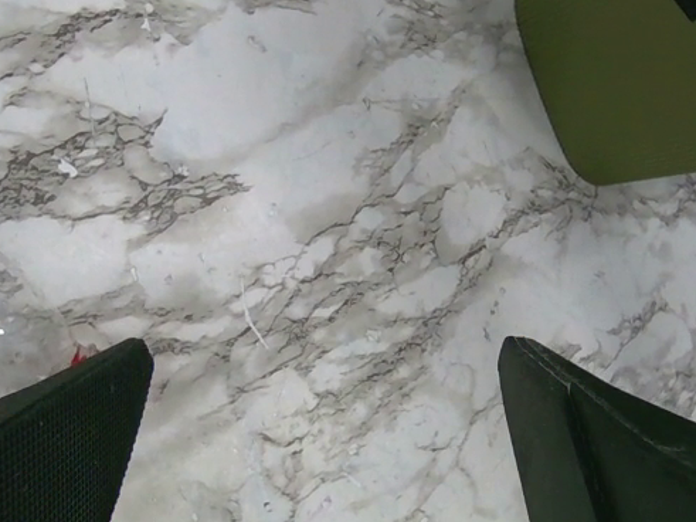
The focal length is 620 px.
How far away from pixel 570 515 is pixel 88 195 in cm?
25.7

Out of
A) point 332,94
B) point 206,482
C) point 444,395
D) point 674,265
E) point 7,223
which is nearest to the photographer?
point 7,223

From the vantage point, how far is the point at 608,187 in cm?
53.7

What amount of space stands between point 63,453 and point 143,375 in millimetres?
44

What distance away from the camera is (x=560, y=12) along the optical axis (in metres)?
0.46

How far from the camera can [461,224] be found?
1.407 ft

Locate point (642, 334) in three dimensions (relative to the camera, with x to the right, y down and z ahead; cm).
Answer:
(26.6, 6.6, 54.8)

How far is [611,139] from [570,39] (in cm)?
8.4

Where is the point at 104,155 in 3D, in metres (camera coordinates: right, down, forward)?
(-0.117, -0.051, 0.296)

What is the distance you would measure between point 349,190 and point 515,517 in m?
0.26

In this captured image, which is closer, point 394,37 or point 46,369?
point 46,369

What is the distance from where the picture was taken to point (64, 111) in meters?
0.29

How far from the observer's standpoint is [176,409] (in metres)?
0.30

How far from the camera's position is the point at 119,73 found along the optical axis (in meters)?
0.30

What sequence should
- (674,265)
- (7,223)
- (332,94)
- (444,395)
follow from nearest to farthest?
(7,223)
(332,94)
(444,395)
(674,265)

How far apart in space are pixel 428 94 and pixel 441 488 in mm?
264

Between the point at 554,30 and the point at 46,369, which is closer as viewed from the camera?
the point at 46,369

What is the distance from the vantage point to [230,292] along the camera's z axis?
32.6cm

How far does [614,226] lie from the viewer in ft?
1.76

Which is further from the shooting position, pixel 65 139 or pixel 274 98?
pixel 274 98

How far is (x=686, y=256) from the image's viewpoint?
60.5cm

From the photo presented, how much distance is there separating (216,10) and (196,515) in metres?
0.27

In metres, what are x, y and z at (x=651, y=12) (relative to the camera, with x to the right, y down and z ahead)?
(0.203, -0.167, 0.411)
